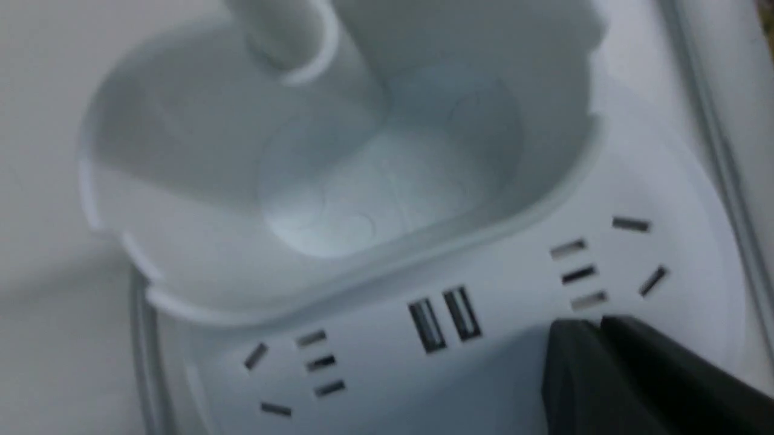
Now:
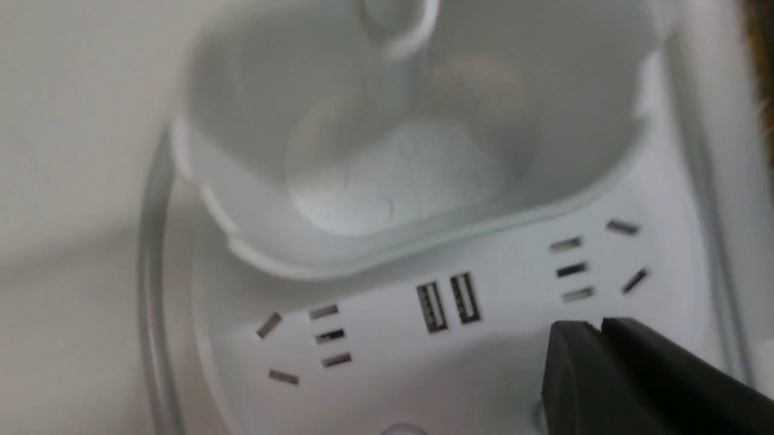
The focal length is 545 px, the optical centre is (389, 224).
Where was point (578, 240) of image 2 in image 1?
[582, 242]
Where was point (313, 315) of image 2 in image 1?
[300, 343]
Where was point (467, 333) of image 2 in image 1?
[468, 351]
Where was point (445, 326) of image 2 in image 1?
[443, 345]
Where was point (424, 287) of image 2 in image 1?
[417, 305]
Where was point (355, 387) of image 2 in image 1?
[352, 415]
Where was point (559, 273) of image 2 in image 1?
[564, 279]
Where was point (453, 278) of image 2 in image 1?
[448, 293]
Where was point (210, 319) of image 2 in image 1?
[195, 353]
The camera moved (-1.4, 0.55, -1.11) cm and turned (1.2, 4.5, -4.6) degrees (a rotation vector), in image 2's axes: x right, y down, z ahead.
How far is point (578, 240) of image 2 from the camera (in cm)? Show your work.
In image 1: (582, 242)
Lens distortion: small
With the camera's turn undone = (582, 242) rotated by (-1.2, -4.5, 4.6) degrees = (533, 266)
Disparity in x = 533 − 578 = -45 px
Pixels from centre = 533 − 389 = 144 px
Depth = (focal length × move right − pixels from centre × move ahead) / disparity = (545 × (-1.4) − 144 × (-1.11)) / (-45) = (-763 − (-159.84)) / (-45) = -603.16 / (-45) = 13.4 cm
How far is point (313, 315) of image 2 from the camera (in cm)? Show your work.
In image 1: (300, 343)
Lens distortion: small
With the camera's turn undone = (300, 343) rotated by (-1.2, -4.5, 4.6) degrees = (245, 348)
Disparity in x = 245 − 313 = -68 px
Pixels from centre = 245 − 389 = -144 px
Depth = (focal length × move right − pixels from centre × move ahead) / disparity = (545 × (-1.4) − (-144) × (-1.11)) / (-68) = (-763 − 159.84) / (-68) = -922.84 / (-68) = 13.6 cm
